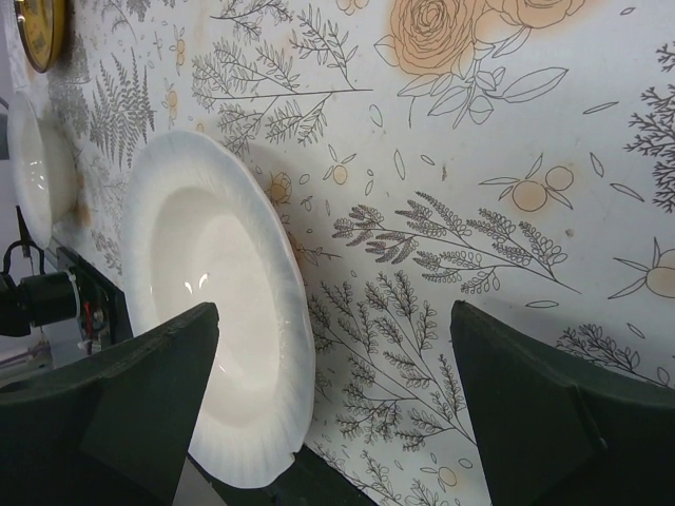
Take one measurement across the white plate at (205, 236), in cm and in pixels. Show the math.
Real span ≈ 19.4 cm
Edges: (159, 137), (277, 476)
Apparent span = √((277 - 159)² + (476 - 137)²) = 359 px
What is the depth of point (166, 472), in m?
0.104
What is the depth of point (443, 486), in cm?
18.9
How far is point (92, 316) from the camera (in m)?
0.513
